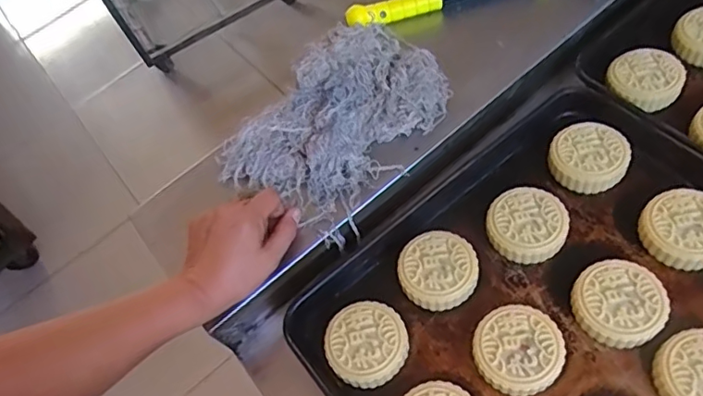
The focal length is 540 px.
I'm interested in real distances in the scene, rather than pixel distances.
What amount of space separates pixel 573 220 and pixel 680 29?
0.259 meters

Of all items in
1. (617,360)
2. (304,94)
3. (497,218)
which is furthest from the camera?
(304,94)

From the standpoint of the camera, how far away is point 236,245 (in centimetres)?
48.4

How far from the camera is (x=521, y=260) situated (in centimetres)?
49.9

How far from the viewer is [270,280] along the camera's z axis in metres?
0.509

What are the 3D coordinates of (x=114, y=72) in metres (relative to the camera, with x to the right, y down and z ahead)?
(-0.885, -0.468, 2.033)

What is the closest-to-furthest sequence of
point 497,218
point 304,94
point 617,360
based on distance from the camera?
point 617,360, point 497,218, point 304,94

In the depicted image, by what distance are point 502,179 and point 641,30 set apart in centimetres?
25.4

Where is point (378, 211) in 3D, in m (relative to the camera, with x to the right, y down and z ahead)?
(0.028, 0.014, 0.566)

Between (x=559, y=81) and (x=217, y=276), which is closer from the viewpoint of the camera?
(x=217, y=276)

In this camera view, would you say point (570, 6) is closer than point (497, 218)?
No

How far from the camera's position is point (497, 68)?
23.16 inches

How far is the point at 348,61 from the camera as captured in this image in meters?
0.557

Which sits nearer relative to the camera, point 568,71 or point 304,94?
point 304,94

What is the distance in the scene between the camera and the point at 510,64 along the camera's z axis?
0.585m

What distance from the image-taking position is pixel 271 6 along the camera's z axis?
6.543 feet

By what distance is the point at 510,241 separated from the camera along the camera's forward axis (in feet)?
1.637

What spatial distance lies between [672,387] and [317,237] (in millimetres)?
316

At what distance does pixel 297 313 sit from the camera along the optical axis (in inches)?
19.55

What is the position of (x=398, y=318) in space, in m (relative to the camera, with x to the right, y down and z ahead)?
(0.041, 0.105, 0.476)

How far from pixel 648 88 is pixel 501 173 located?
0.560 ft

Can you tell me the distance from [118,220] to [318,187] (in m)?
1.351

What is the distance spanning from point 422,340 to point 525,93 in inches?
12.04
